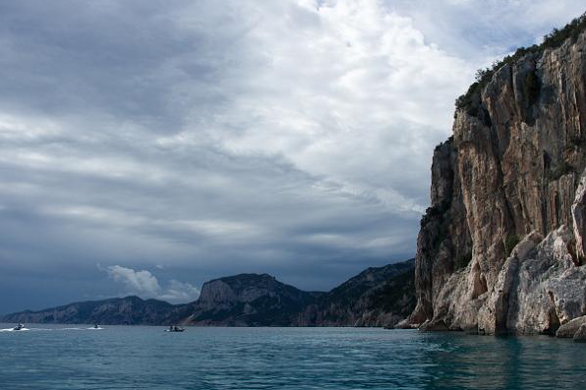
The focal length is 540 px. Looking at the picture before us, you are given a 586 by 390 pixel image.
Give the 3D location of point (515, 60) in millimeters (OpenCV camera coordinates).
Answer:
(30889, -18668, 74102)

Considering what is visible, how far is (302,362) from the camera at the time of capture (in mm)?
26713

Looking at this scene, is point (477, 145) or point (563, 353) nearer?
point (563, 353)

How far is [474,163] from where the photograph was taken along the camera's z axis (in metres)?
77.3

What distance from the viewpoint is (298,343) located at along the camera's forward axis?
169 feet

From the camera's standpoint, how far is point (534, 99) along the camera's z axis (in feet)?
220

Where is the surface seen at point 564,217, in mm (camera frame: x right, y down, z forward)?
(27982, 2328, 54767)

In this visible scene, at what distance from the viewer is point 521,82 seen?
224 ft

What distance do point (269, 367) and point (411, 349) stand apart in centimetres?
1445

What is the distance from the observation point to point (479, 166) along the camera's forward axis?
7611cm

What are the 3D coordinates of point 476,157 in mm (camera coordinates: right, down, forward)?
(26308, -5353, 76807)

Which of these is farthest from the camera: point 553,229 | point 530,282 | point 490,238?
point 490,238

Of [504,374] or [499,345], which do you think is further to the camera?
[499,345]

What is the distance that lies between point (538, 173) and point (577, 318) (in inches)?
1412

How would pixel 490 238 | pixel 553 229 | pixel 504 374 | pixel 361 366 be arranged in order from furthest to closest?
pixel 490 238 → pixel 553 229 → pixel 361 366 → pixel 504 374

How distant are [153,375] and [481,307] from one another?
161ft

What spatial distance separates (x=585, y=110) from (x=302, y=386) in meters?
56.5

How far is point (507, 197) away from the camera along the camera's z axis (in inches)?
2793

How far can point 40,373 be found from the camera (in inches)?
876

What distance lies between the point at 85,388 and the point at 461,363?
14.5 metres

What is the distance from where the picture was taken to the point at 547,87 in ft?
216

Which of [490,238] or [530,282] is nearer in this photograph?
[530,282]

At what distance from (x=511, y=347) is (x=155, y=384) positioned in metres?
21.0
